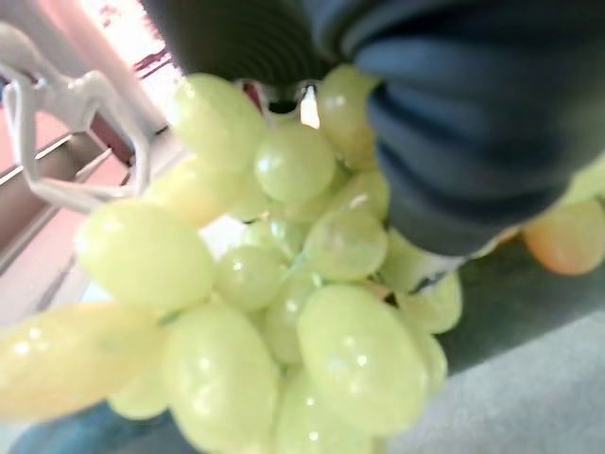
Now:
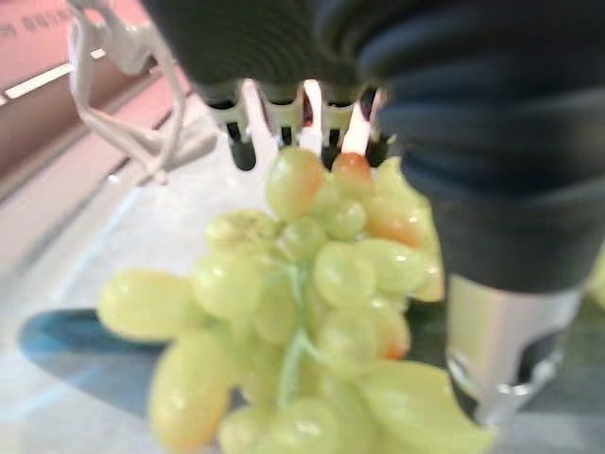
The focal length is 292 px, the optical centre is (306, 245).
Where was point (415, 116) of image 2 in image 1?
on the gripper
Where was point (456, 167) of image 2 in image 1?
on the gripper
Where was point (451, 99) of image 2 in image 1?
on the gripper
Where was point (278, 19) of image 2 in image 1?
on the gripper
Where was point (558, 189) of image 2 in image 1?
on the gripper
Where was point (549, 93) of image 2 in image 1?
on the gripper
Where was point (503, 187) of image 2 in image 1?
on the gripper
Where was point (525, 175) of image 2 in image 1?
on the gripper
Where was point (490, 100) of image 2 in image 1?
on the gripper
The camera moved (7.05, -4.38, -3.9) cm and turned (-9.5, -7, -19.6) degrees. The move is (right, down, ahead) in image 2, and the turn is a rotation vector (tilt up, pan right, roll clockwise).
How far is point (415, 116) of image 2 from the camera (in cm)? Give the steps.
Match in image 1: it moves with the camera, so can't triangulate
Depth by eye ≈ 5.2 cm
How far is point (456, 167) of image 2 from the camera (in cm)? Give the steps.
Match in image 1: it moves with the camera, so can't triangulate
Depth by eye ≈ 5.2 cm
